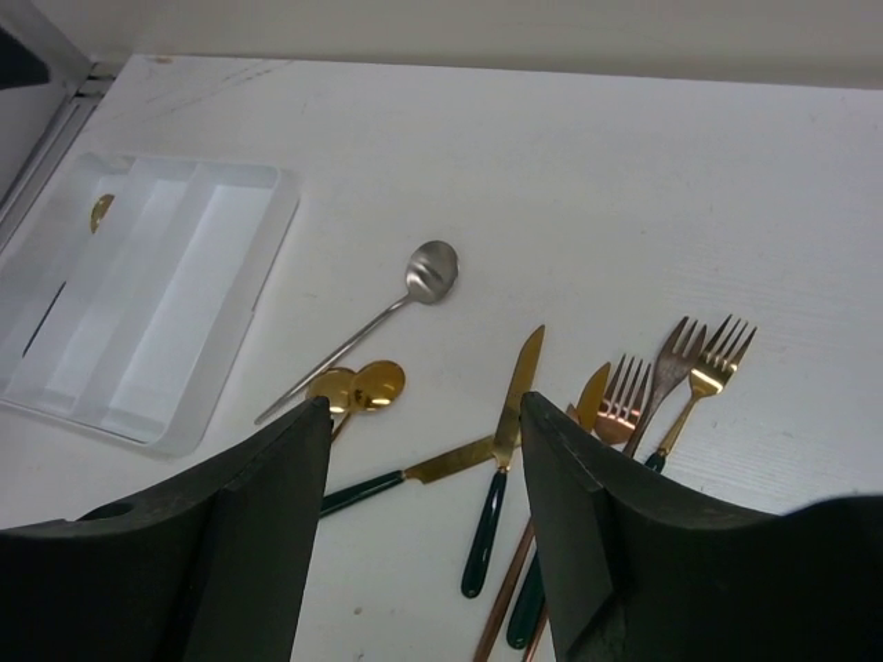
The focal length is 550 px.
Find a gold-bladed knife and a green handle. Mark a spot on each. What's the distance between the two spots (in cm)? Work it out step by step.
Gold-bladed knife: at (507, 433), depth ~ 39.0 cm
Green handle: at (483, 544), depth ~ 36.1 cm
Offset across the image ~ 7.1 cm
Depth offset = 39.0 - 36.1 = 2.9 cm
Distance = sqrt(offset across the image**2 + depth offset**2) = sqrt(7.1**2 + 2.9**2) = 7.7 cm
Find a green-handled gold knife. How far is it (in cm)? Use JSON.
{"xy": [473, 454], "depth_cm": 39.0}
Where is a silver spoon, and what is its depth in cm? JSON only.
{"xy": [433, 268], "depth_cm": 43.3}
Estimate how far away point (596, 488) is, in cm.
8.1
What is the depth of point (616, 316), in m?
0.41
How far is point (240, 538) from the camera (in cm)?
8.4
